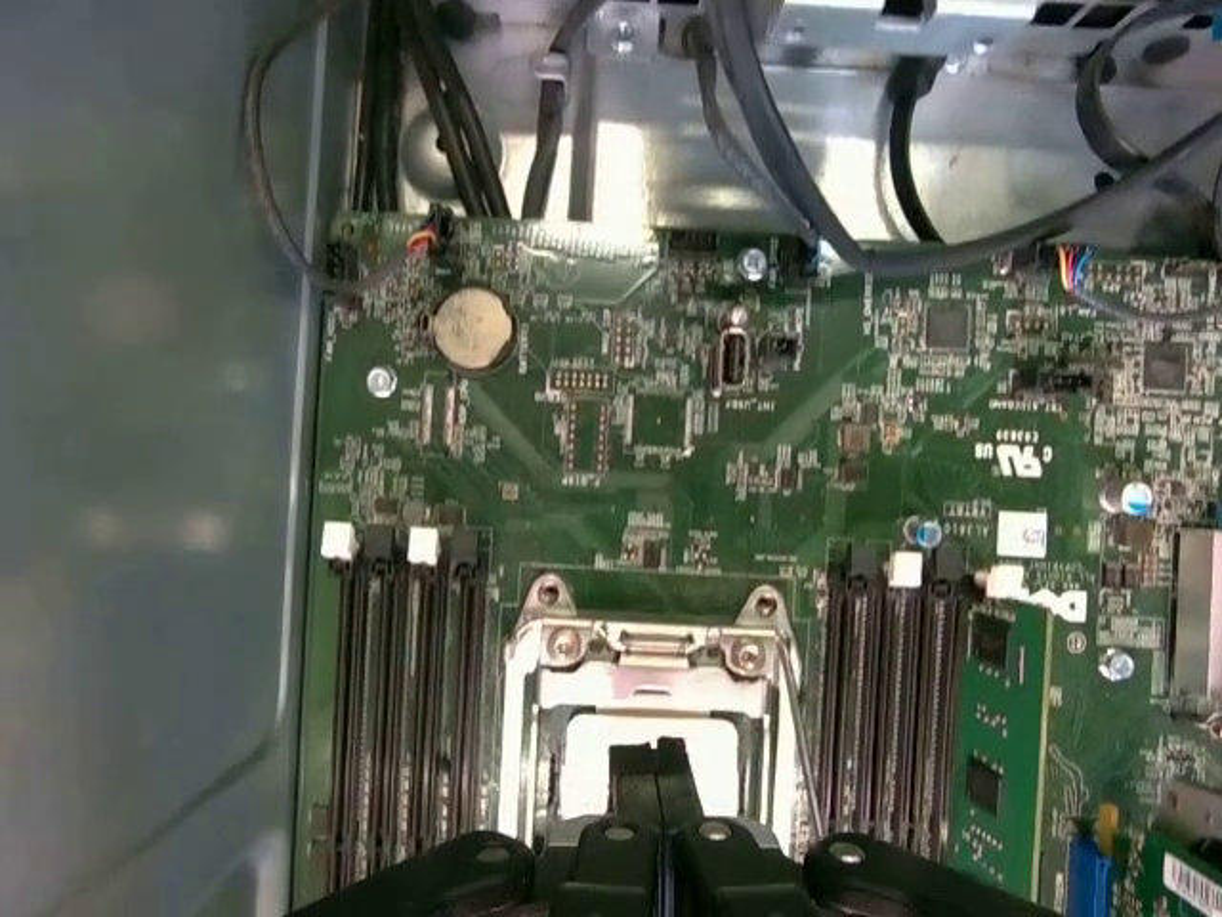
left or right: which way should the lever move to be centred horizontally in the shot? left
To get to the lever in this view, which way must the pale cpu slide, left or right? right
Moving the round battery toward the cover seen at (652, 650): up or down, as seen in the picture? down
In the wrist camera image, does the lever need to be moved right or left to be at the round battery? left
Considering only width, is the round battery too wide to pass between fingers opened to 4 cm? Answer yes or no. no
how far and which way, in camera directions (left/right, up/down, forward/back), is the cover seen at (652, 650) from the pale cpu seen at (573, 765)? right: 1.9 cm, then up: 2.8 cm, then forward: 0.3 cm
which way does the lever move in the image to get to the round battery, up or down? up
